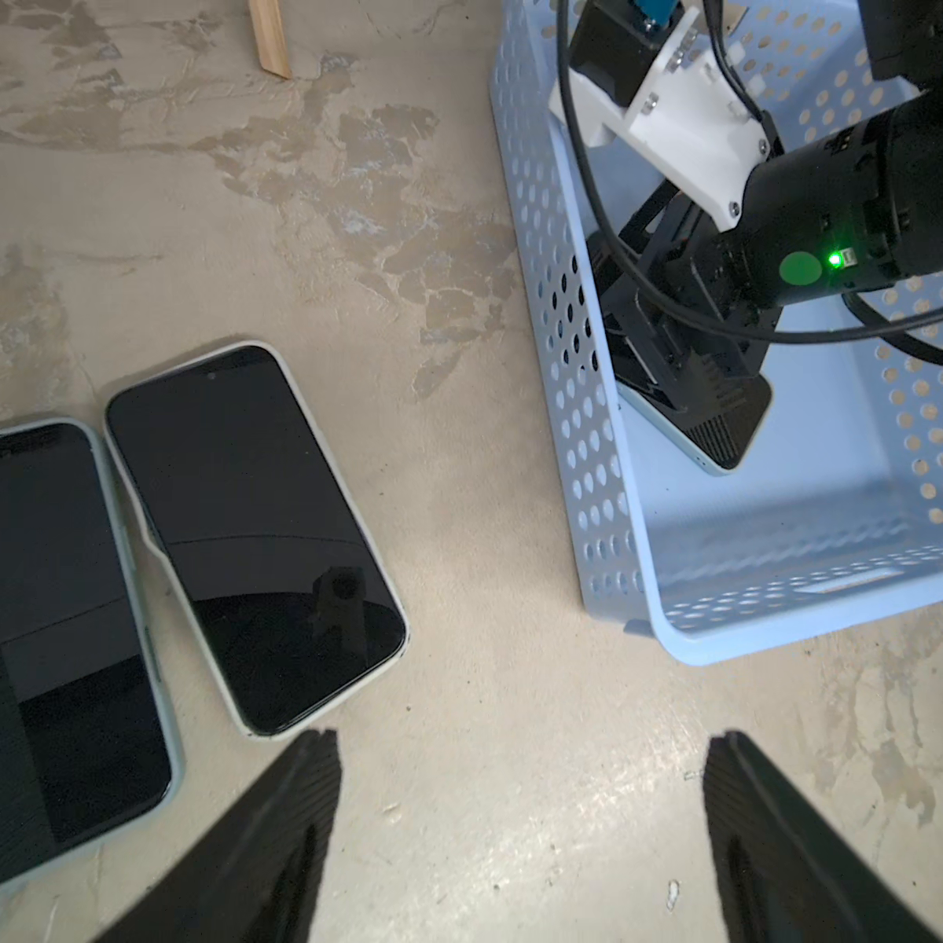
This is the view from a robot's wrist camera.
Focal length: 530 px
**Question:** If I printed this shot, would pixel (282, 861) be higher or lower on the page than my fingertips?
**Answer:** lower

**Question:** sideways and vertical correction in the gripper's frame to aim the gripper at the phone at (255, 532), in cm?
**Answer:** 11.2 cm to the left, 3.6 cm down

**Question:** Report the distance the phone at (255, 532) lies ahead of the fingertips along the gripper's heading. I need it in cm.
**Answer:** 11.9 cm

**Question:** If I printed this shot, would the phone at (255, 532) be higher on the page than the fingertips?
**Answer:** yes

